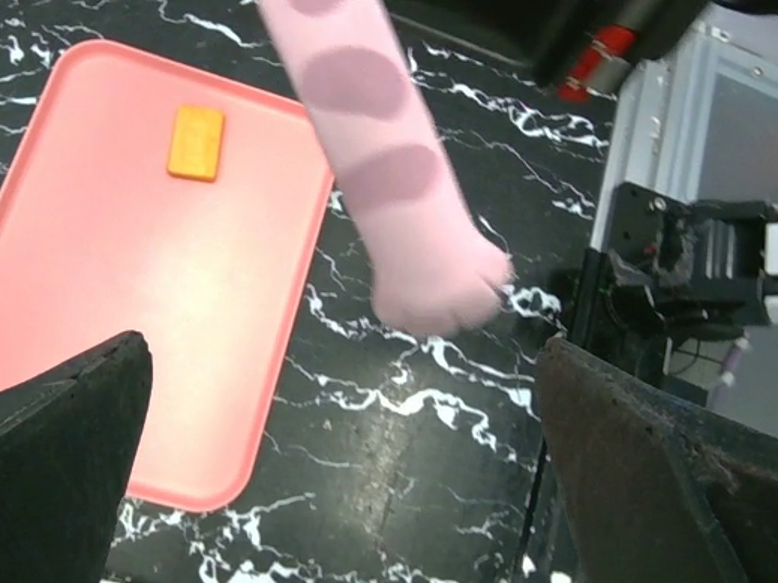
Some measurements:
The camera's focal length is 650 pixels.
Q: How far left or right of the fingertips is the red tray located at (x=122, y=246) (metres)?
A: left: 0.161
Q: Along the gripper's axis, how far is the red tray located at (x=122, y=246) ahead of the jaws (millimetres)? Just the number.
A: 225
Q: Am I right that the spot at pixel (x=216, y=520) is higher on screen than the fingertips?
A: no
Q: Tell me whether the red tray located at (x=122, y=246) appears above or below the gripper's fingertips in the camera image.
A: above
